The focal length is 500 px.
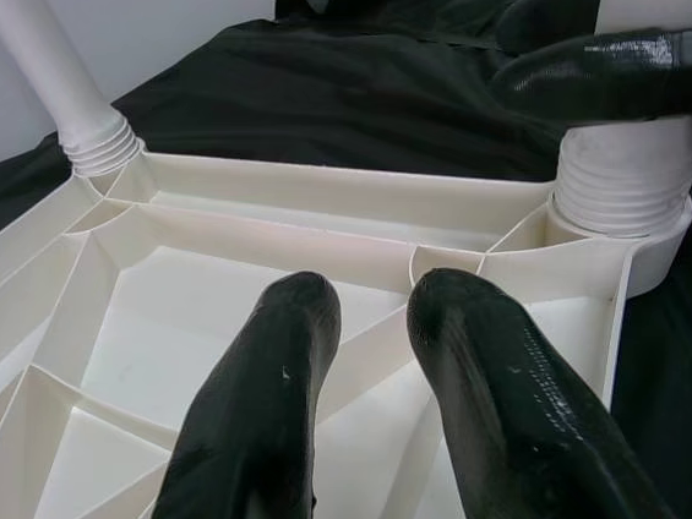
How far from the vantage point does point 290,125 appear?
1.334 ft

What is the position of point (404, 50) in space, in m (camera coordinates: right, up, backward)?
(0.054, 0.193, -0.461)

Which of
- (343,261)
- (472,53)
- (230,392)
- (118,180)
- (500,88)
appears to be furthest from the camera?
(472,53)

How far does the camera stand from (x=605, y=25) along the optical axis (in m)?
0.163

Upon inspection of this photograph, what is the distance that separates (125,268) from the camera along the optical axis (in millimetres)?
301

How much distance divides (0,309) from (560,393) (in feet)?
0.961

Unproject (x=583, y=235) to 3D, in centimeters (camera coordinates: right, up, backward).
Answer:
(9.7, 1.0, -20.4)

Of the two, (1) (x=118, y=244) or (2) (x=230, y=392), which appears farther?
(1) (x=118, y=244)

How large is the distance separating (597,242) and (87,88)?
0.331 metres

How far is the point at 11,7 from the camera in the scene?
0.299 metres

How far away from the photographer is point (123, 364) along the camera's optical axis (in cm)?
23.5

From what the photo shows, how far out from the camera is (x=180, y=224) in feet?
0.936

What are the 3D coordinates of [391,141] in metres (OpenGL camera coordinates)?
(0.033, 0.086, -0.364)

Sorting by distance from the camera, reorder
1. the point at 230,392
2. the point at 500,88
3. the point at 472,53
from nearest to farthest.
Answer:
the point at 230,392
the point at 500,88
the point at 472,53

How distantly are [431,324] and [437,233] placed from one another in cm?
18.6

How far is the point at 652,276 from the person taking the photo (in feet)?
0.696

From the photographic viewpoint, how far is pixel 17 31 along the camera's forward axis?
30.7 cm

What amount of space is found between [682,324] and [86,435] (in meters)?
0.253

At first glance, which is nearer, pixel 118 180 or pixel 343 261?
pixel 343 261

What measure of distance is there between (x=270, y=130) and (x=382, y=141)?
10.0cm

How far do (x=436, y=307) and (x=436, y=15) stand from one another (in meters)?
0.486

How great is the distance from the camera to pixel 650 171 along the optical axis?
18.4cm

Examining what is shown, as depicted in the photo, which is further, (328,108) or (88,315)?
(328,108)
